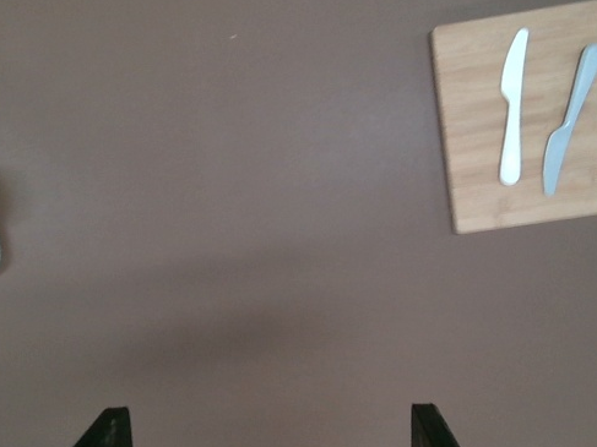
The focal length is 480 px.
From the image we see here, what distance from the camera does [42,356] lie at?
24.14 inches

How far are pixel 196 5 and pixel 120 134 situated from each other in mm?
178

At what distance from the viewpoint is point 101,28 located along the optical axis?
574 millimetres

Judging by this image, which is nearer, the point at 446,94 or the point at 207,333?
the point at 446,94

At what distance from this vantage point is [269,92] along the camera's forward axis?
570 millimetres

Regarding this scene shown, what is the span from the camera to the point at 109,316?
0.604 metres

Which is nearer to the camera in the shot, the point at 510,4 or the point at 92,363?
the point at 510,4

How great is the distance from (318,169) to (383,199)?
8.6 cm

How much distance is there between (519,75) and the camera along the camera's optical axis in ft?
1.771

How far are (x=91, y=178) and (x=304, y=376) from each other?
365 mm

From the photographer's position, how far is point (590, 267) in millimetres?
567

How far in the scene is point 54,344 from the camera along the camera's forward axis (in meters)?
0.611

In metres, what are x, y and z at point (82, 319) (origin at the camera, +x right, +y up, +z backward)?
(-0.278, -0.123, -0.606)

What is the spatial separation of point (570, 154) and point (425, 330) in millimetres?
267

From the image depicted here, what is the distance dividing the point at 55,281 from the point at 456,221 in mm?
505

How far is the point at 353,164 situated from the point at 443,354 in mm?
262

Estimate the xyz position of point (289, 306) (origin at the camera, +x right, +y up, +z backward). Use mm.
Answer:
(-11, -104, -591)

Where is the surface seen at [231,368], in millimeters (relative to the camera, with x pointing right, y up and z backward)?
(-86, -185, -601)

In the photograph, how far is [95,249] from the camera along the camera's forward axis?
597 mm

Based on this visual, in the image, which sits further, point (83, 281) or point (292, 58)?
point (83, 281)

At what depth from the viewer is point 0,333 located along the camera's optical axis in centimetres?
61.3
